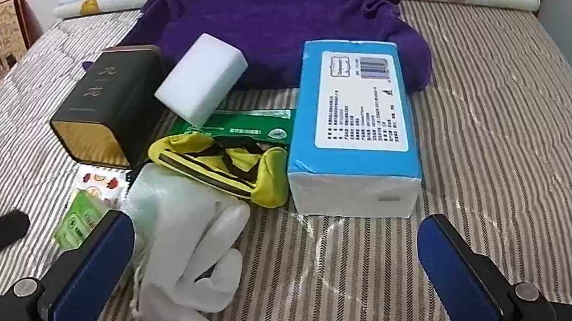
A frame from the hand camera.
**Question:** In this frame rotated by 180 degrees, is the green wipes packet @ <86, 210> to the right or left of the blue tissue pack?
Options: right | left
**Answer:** right

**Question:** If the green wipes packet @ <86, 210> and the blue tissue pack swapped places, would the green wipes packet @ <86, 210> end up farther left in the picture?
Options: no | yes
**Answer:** no

